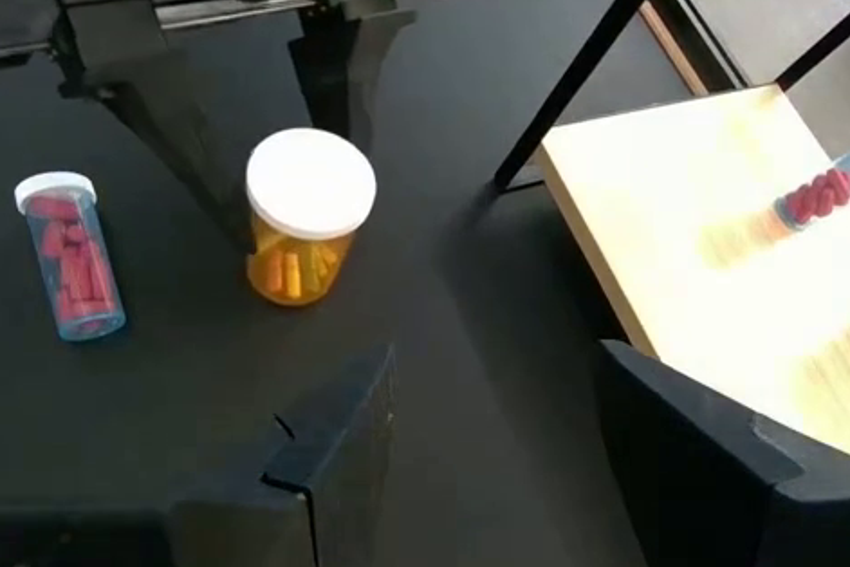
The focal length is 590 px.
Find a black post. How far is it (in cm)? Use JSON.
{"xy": [610, 20], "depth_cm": 22.4}
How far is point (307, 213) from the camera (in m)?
0.206
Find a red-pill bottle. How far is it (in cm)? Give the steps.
Pixel: (53, 194)
Opposite edges: (48, 174), (100, 336)
Size in the image = sqrt((100 - 48)**2 + (336 - 174)**2) = 170 px
Actual size ~ 6.5 cm
Depth = focal length * actual size / size in the image = 590 * 6.5 / 170 = 22.6 cm
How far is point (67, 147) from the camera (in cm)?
25.6
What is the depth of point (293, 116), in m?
0.300
